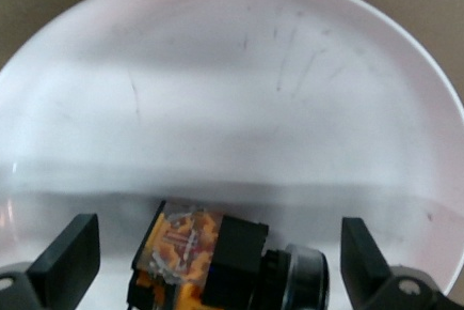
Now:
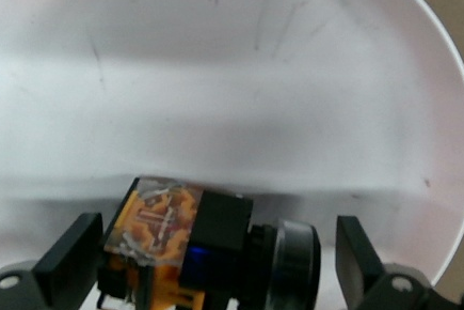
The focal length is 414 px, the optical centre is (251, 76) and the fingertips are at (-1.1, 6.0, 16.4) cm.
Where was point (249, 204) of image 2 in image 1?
[264, 229]
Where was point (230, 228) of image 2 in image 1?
[248, 253]
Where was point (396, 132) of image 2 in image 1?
[401, 150]
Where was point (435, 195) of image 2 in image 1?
[440, 200]
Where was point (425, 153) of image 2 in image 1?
[428, 166]
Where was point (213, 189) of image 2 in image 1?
[232, 212]
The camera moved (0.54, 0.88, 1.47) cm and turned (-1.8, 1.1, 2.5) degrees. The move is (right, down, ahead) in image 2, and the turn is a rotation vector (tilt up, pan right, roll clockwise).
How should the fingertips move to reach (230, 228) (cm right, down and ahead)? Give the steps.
Match in image 1: (248, 253)
Lens distortion: small
With the camera's turn undone = (248, 253) rotated by (1.8, -1.1, -2.5) degrees = (247, 238)
Shift in x = 247 - 230 = 17 px
Pixels from centre = 247 - 251 = -4 px
Depth = (focal length * move right - pixels from centre * move ahead) / shift = (414 * 0.54 - (-4) * 1.47) / 17 = (223.56 - (-5.88)) / 17 = 229.44 / 17 = 13.5 cm
Right of the camera = (x - centre x) * depth / focal length = (230 - 251) * 13.5 / 414 = -0.7 cm
Down from the camera = (y - centre y) * depth / focal length = (228 - 76) * 13.5 / 414 = 5.0 cm
From the fingertips = (right, down, depth) - fingertips = (-0.7, 5.0, 13.5) - (-1.1, 6.0, 16.4) = (0.4, -1.0, -2.9) cm
If I closed now, would that point be between the fingertips? maybe
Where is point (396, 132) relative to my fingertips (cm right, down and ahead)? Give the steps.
Match in image 1: (401, 150)
Lens distortion: small
With the camera's turn undone = (401, 150) rotated by (1.8, -1.1, -2.5) degrees = (394, 130)
Shift in x = 394 - 396 = -2 px, too small to triangulate
Depth: about 14.9 cm
Right of the camera = (x - centre x) * depth / focal length = (396 - 251) * 14.9 / 414 = 5.2 cm
Down from the camera = (y - centre y) * depth / focal length = (132 - 76) * 14.9 / 414 = 2.0 cm
From the fingertips = (right, down, depth) - fingertips = (5.2, 2.0, 14.9) - (-1.1, 6.0, 16.4) = (6.3, -4.0, -1.5) cm
If I closed now, would that point be between the fingertips? no
